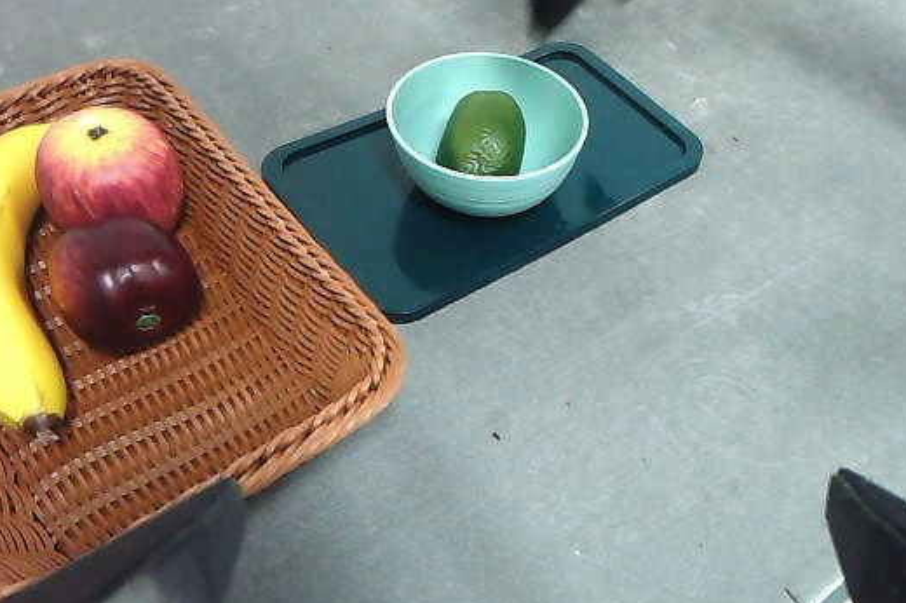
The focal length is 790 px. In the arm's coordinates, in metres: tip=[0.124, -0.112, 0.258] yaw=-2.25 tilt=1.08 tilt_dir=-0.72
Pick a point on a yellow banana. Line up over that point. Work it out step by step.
Yellow banana: pixel (4, 297)
Going straight down, the gripper lands: below the picture
Gap right in the picture ≈ -0.240 m
Gap up in the picture ≈ 0.191 m
Picture right, in the arm's axes = (cos(yaw), sin(yaw)) = (cos(-2.25), sin(-2.25)) = (-0.628, -0.778)
Picture up, in the arm's axes = (-sin(yaw), cos(yaw)) = (0.778, -0.628)
Move = gap right × picture right + gap up × picture up = -0.240 × (-0.628, -0.778) + 0.191 × (0.778, -0.628) = (0.299, 0.067) m
Target = tip + move = (0.124, -0.112) + (0.299, 0.067) = (0.423, -0.045) m
Distance to move = √(0.299² + 0.067²) = 0.306 m
Already lined up (within 0.02 m)? 0.306 ≥ 0.02, so no
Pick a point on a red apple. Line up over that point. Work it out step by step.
Red apple: pixel (108, 168)
Going straight down, the gripper lands: below the picture
Gap right in the picture ≈ -0.204 m
Gap up in the picture ≈ 0.253 m
Picture right, in the arm's axes = (cos(yaw), sin(yaw)) = (cos(-2.25), sin(-2.25)) = (-0.628, -0.778)
Picture up, in the arm's axes = (-sin(yaw), cos(yaw)) = (0.778, -0.628)
Move = gap right × picture right + gap up × picture up = -0.204 × (-0.628, -0.778) + 0.253 × (0.778, -0.628) = (0.325, 0.000) m
Target = tip + move = (0.124, -0.112) + (0.325, 0.000) = (0.449, -0.112) m
Distance to move = √(0.325² + 0.000²) = 0.325 m
Already lined up (within 0.02 m)? 0.325 ≥ 0.02, so no
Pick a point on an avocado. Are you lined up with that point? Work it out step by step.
Avocado: pixel (483, 133)
Going straight down, the gripper lands: below the picture
Gap right in the picture ≈ -0.023 m
Gap up in the picture ≈ 0.332 m
Picture right, in the arm's axes = (cos(yaw), sin(yaw)) = (cos(-2.25), sin(-2.25)) = (-0.628, -0.778)
Picture up, in the arm's axes = (-sin(yaw), cos(yaw)) = (0.778, -0.628)
Move = gap right × picture right + gap up × picture up = -0.023 × (-0.628, -0.778) + 0.332 × (0.778, -0.628) = (0.273, -0.191) m
Target = tip + move = (0.124, -0.112) + (0.273, -0.191) = (0.397, -0.303) m
Distance to move = √(0.273² + (-0.191)²) = 0.333 m
Lined up (within 0.02 m)? 0.333 ≥ 0.02, so no
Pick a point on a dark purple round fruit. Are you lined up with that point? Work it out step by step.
Dark purple round fruit: pixel (126, 283)
Going straight down, the gripper lands: below the picture
Gap right in the picture ≈ -0.181 m
Gap up in the picture ≈ 0.192 m
Picture right, in the arm's axes = (cos(yaw), sin(yaw)) = (cos(-2.25), sin(-2.25)) = (-0.628, -0.778)
Picture up, in the arm's axes = (-sin(yaw), cos(yaw)) = (0.778, -0.628)
Move = gap right × picture right + gap up × picture up = -0.181 × (-0.628, -0.778) + 0.192 × (0.778, -0.628) = (0.263, 0.020) m
Target = tip + move = (0.124, -0.112) + (0.263, 0.020) = (0.387, -0.092) m
Distance to move = √(0.263² + 0.020²) = 0.264 m
Lined up (within 0.02 m)? 0.264 ≥ 0.02, so no
